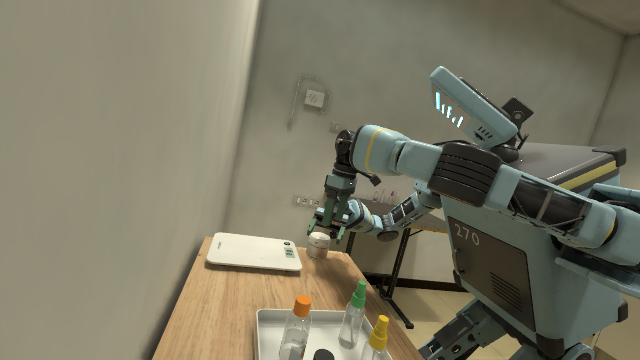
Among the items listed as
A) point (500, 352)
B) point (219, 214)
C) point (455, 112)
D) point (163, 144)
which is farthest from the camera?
point (500, 352)

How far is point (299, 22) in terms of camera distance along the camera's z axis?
1876mm

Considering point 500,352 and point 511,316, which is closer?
point 511,316

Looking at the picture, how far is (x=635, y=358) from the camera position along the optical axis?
5.736ft

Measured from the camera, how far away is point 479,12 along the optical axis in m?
2.164

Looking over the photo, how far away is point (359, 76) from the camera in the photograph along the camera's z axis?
204.3 cm

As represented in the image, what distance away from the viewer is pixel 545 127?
253.3cm

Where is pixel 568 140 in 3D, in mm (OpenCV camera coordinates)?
(2392, -380, 2627)

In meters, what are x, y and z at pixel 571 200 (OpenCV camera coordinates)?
(0.448, 0.037, 0.486)

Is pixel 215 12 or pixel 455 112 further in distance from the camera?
pixel 455 112

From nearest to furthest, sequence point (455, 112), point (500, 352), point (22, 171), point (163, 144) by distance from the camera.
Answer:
point (22, 171), point (163, 144), point (455, 112), point (500, 352)

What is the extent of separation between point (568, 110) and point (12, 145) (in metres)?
3.521

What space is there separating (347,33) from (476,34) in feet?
3.582

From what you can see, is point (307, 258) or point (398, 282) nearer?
point (307, 258)

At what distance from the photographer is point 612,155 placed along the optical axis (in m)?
0.570

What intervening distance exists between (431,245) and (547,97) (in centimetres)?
170.3

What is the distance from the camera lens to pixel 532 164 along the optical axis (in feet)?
2.073

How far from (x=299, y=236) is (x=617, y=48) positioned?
3.406 m

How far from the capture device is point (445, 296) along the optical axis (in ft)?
8.237

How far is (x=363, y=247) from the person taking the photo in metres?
2.335

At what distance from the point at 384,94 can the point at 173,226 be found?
199.7 centimetres

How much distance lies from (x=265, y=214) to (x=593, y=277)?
6.021 ft

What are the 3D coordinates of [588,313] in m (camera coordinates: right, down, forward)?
(0.639, 0.317, 0.649)
